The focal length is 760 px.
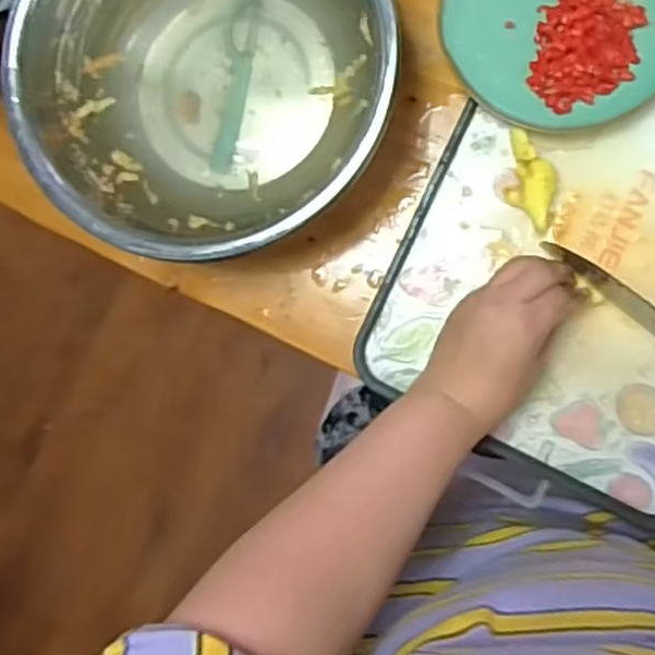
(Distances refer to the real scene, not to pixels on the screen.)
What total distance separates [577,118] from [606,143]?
0.032m

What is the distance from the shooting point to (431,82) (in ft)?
2.046

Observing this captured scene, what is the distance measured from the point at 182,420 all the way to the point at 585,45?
1.178 metres

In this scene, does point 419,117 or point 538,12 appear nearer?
point 538,12

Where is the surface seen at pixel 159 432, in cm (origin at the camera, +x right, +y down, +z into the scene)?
(-31.4, 19.1, 155.9)

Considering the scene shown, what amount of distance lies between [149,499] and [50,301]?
1.387 ft

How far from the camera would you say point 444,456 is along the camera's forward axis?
0.496 m

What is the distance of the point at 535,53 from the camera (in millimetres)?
560

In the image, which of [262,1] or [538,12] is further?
[262,1]

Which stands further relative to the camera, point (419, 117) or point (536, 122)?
point (419, 117)

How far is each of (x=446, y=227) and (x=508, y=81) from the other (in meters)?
0.127

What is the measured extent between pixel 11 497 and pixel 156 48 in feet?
3.885

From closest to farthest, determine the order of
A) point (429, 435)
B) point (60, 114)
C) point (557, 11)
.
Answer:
point (429, 435) → point (557, 11) → point (60, 114)

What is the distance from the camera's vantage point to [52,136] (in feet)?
1.977

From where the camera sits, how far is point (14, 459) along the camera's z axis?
1.581 m

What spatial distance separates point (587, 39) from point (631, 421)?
11.64 inches

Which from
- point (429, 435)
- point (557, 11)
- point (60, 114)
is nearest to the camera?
point (429, 435)

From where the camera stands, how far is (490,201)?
581 mm

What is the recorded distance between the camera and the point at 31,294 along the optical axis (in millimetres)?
1540

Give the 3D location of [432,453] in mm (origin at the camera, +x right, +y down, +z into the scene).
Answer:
(67, 78, 488)

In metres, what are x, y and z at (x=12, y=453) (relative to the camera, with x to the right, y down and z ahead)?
(-0.586, 0.227, 1.583)

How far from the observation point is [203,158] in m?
0.642

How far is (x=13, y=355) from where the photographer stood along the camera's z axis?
155.8 cm
